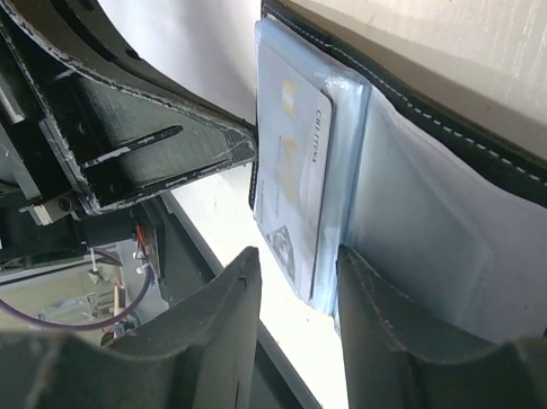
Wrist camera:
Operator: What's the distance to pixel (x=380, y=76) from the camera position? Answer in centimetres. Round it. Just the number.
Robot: 12
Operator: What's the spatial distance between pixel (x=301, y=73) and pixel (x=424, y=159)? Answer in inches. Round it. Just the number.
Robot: 2
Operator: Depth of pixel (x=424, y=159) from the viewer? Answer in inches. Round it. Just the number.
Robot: 4
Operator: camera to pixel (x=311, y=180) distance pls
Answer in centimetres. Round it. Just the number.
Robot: 16
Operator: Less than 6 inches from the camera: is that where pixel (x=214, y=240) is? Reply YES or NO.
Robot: NO
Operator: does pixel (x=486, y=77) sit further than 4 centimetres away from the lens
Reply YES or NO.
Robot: YES
